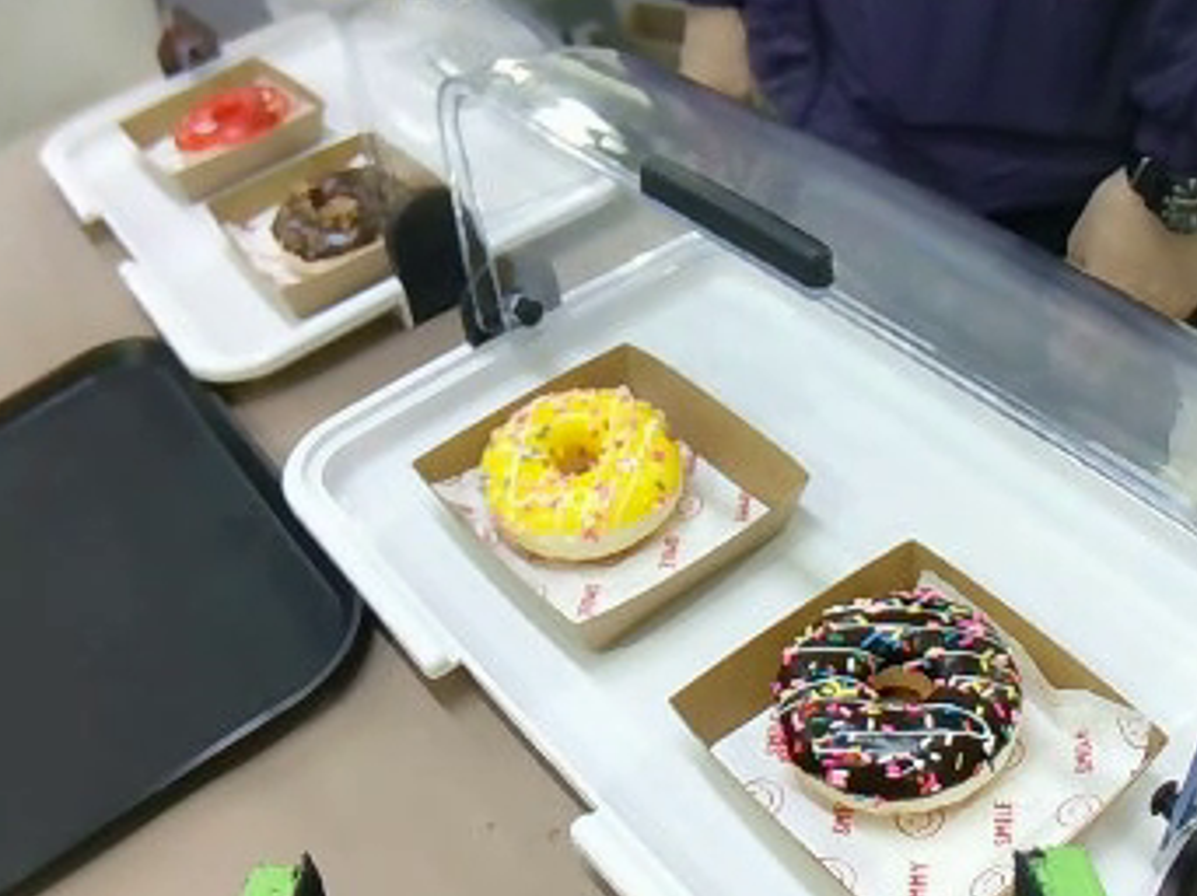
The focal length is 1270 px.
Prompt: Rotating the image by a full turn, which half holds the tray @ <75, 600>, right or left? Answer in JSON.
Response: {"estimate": "left"}

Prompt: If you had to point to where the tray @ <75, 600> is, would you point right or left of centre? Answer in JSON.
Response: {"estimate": "left"}

